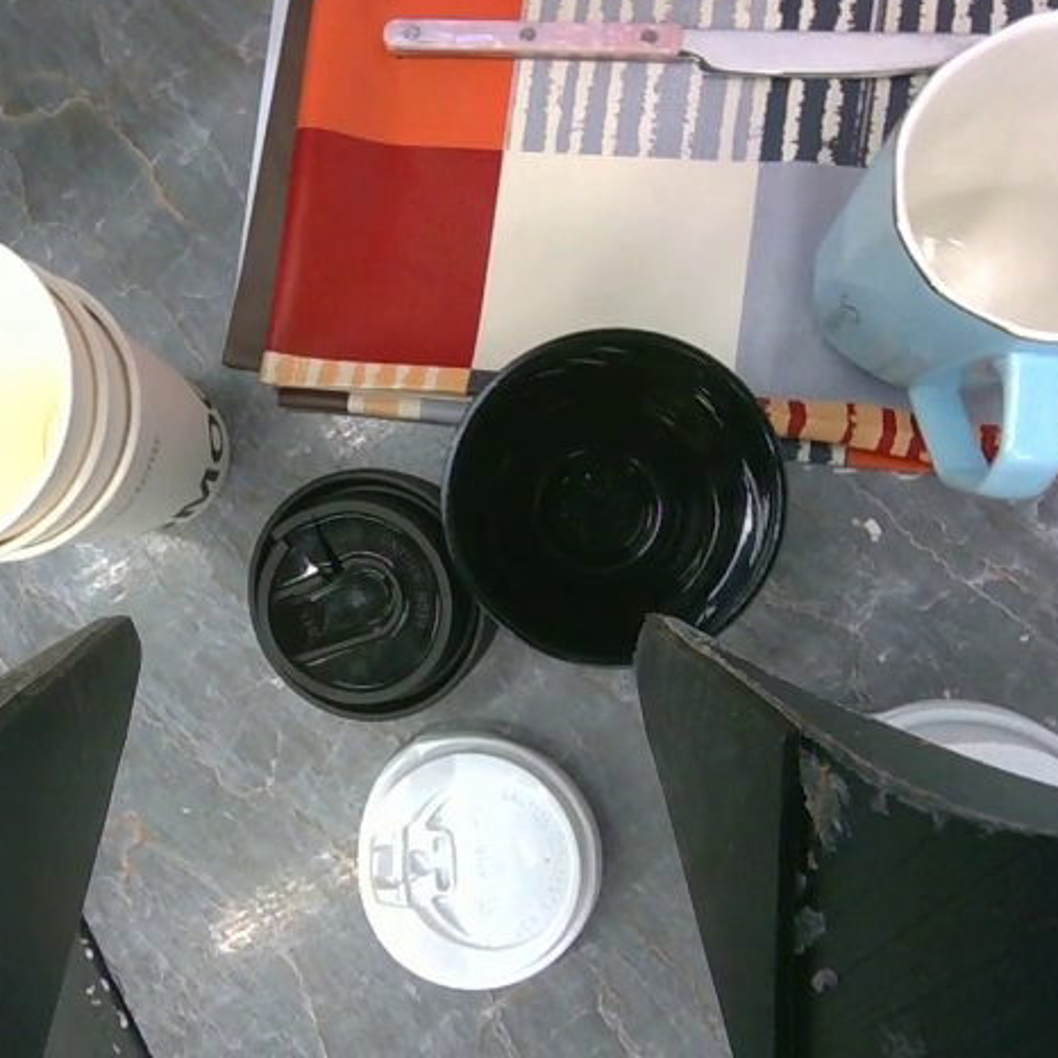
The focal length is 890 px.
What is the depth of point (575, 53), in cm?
34.5
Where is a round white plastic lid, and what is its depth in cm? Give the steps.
Pixel: (477, 859)
Edge pixels: (479, 734), (479, 991)
Span in pixels = 991 − 734 = 257 px
Actual span ≈ 9.0 cm
Distance = focal length × actual span / span in pixels = 890 × 9.0 / 257 = 31.2 cm
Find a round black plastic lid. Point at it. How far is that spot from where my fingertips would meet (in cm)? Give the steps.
Where the fingertips would meet: at (385, 639), depth ≈ 14.9 cm
Round black plastic lid: at (366, 595), depth ≈ 30.5 cm
Ahead = object depth − fingertip depth = 30.5 − 14.9 = 15.6 cm
Right of the fingertips ≈ -0.9 cm
Down from the fingertips ≈ 0.7 cm
Total distance = √(ahead² + right² + down²) = √(15.6² + (-0.9)² + 0.7²) = 15.6 cm
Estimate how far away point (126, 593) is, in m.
0.38
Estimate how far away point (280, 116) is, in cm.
37.0
